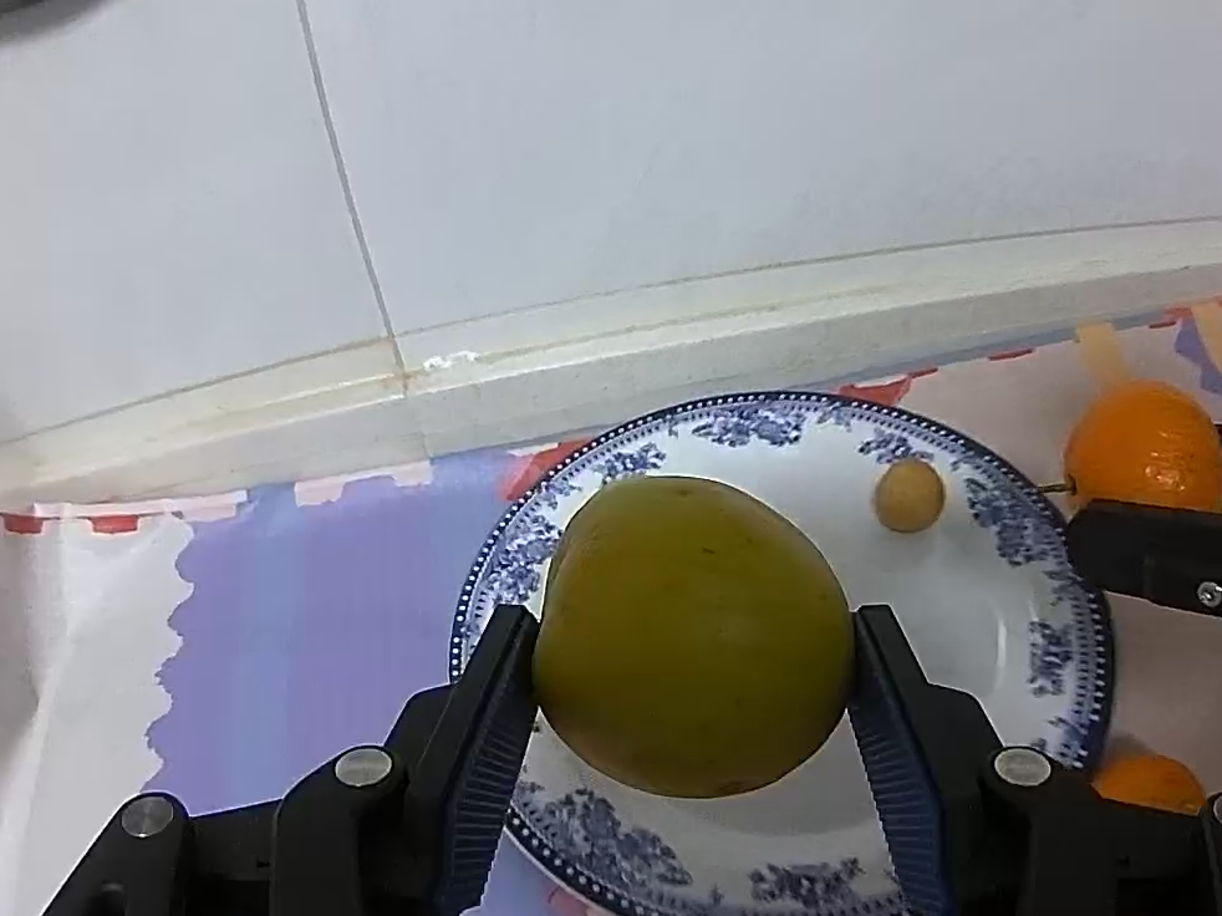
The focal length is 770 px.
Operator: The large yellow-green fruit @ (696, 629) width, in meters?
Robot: Around 0.043 meters
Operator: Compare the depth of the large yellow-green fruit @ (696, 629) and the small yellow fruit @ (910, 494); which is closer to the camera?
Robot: The large yellow-green fruit
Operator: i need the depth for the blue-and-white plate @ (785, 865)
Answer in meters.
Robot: Around 0.182 meters
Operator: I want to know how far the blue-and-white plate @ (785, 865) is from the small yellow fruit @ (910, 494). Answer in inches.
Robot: Around 5.4 inches
